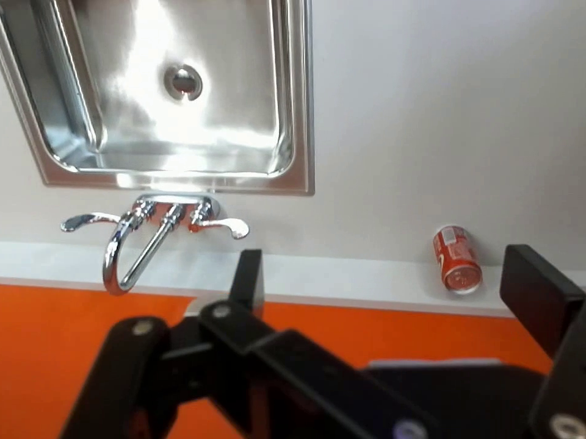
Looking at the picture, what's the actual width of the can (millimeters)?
55 mm

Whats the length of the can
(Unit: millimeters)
115 mm

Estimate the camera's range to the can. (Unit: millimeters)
674 mm

